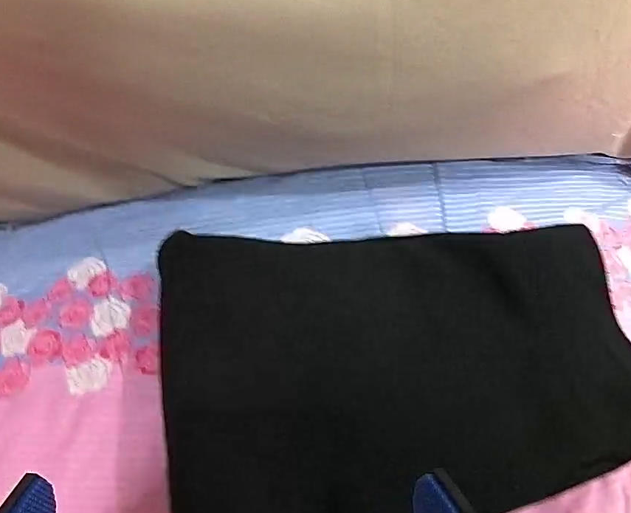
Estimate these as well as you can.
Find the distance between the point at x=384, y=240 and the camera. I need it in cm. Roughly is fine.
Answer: 32
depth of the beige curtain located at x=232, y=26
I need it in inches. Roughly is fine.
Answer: 10
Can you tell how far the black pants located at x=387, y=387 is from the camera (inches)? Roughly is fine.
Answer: 10
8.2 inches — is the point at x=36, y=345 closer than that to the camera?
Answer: nope
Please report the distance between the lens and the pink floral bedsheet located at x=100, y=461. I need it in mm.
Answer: 247
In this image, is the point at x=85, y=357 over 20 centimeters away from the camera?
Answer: yep
